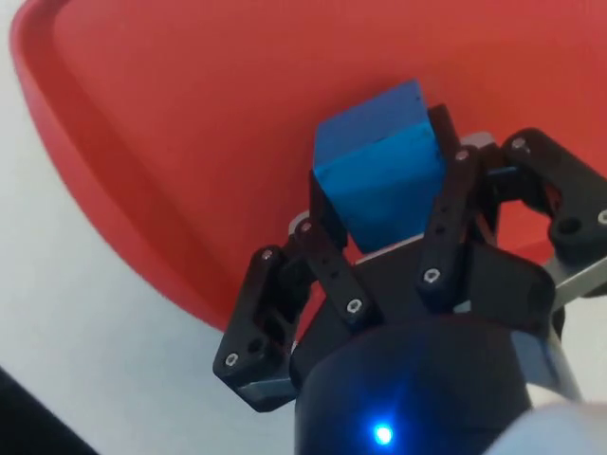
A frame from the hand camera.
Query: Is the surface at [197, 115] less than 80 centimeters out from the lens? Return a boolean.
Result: true
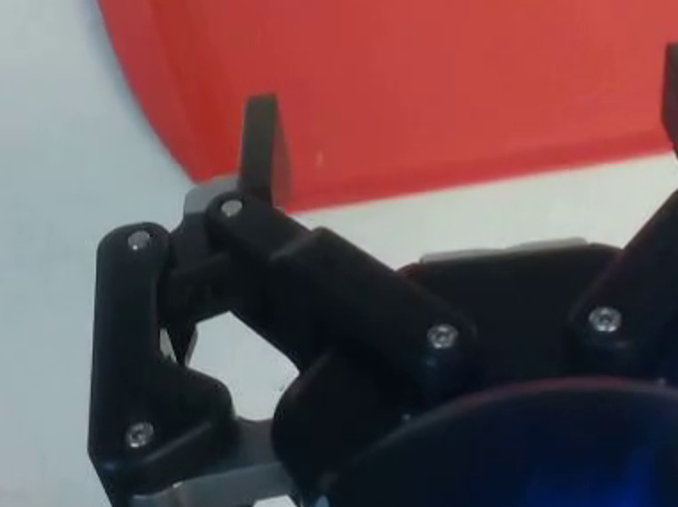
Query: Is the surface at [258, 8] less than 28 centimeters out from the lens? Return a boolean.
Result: false
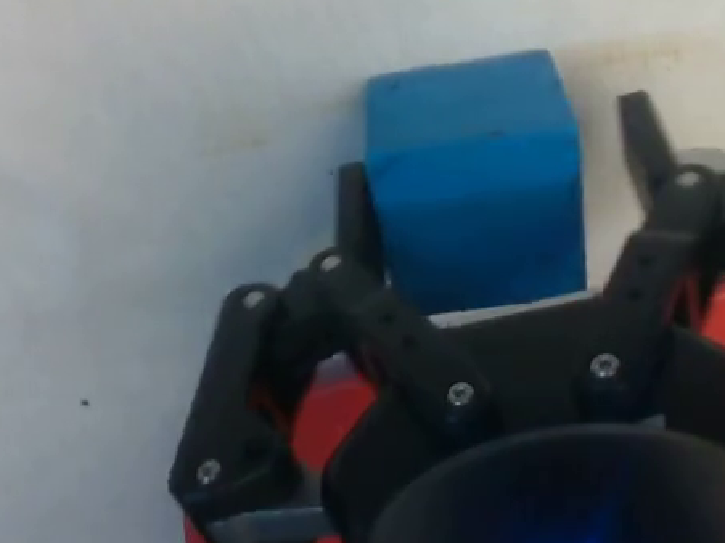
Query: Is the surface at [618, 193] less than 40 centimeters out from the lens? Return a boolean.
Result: true
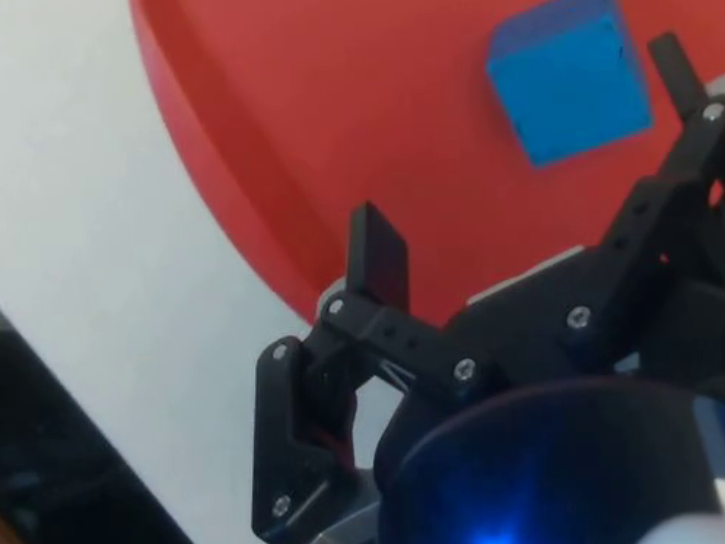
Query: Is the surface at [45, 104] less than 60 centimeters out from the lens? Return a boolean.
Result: true
